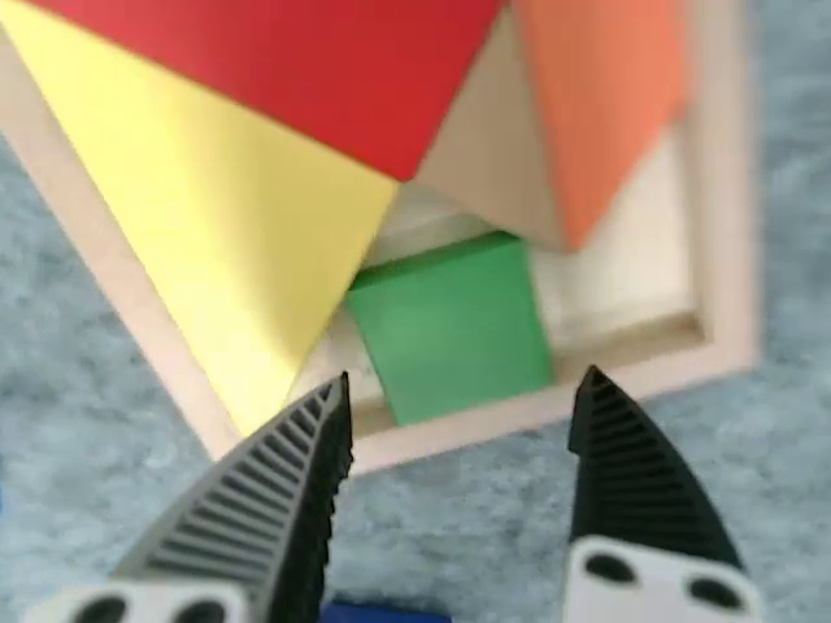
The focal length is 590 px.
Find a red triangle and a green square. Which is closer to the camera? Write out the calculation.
Red triangle: pixel (361, 74), depth ~ 8.6 cm
Green square: pixel (446, 317), depth ~ 11.0 cm
Compare the depths: 8.6 < 11.0
Answer: red triangle
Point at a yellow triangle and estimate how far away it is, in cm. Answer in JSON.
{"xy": [249, 221], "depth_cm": 9.3}
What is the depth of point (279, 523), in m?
0.084
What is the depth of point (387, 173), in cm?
9.4
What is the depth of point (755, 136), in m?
0.095
